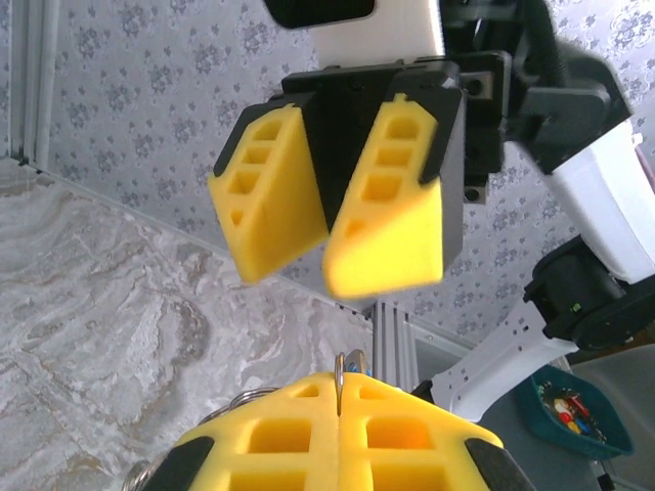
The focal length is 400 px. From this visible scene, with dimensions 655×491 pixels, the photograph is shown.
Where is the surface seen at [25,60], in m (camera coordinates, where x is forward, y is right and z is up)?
(0.619, -0.479, 0.289)

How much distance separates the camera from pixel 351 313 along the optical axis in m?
0.81

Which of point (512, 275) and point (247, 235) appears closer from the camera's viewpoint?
point (247, 235)

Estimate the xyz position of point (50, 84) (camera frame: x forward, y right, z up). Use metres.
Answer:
(0.660, -0.469, 0.269)

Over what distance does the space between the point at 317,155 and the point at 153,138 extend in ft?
2.13

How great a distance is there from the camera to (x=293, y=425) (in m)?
0.07

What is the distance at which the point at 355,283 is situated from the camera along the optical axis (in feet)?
0.37

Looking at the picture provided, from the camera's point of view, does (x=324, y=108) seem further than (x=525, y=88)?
No

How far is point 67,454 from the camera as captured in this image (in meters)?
0.42

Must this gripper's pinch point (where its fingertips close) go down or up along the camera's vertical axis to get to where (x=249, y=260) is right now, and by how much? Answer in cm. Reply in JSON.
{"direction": "up", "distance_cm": 3.1}

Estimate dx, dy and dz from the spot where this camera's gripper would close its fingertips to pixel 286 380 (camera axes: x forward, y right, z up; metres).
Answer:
(0.529, -0.073, -0.172)

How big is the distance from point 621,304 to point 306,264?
57.4 cm

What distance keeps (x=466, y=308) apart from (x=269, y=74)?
61.2cm

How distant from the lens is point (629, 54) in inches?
22.45

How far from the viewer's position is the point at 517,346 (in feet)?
1.44

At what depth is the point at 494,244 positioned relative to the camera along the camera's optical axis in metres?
0.78

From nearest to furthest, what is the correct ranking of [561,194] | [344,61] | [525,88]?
1. [344,61]
2. [525,88]
3. [561,194]

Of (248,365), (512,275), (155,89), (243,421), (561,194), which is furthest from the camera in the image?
(512,275)

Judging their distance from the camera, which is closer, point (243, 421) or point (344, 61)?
point (243, 421)

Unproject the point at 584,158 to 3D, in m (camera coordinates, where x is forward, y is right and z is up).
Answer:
(0.257, 0.163, 0.057)

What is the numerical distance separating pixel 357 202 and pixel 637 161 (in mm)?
261

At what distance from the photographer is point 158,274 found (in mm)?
650

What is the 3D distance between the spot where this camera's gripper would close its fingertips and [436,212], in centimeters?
5.4

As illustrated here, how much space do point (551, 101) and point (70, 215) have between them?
2.299 ft

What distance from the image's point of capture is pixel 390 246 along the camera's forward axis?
0.11m

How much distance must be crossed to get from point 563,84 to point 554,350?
305mm

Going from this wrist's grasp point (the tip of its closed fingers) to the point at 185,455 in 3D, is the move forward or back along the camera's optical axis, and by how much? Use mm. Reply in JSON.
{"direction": "back", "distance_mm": 33}
